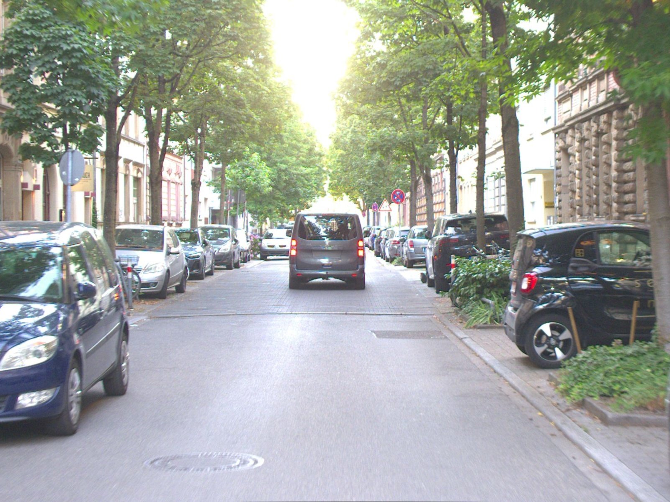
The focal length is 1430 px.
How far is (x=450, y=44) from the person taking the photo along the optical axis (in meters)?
30.7

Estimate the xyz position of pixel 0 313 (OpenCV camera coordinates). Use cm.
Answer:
(-249, 46, 1071)

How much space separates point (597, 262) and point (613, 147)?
2041 centimetres

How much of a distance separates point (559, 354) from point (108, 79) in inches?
456

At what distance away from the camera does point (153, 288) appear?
29.9 meters

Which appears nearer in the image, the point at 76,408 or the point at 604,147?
the point at 76,408

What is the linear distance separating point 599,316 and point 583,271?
50 centimetres

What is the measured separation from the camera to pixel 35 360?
10197 mm

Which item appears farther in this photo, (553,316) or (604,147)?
(604,147)

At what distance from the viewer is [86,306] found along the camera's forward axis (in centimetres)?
1119

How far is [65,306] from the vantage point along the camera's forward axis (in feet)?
36.4

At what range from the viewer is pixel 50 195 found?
132 feet

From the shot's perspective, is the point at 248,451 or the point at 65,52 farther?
the point at 65,52

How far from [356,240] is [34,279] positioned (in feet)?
69.3

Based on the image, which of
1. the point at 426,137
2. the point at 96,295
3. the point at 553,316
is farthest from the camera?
the point at 426,137

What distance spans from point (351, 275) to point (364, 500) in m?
25.8

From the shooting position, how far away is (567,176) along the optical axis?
42.5m

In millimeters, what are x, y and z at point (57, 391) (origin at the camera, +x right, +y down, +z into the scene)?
(-1972, 993, 10223)

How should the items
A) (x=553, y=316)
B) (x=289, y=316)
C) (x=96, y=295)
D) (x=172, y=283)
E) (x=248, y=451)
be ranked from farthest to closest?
(x=172, y=283) → (x=289, y=316) → (x=553, y=316) → (x=96, y=295) → (x=248, y=451)

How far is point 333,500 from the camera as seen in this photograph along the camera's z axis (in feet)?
26.9

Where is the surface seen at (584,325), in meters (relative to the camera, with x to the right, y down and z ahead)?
(2.35, 0.69, 13.49)

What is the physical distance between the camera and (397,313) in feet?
86.1

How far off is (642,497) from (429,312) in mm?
18362
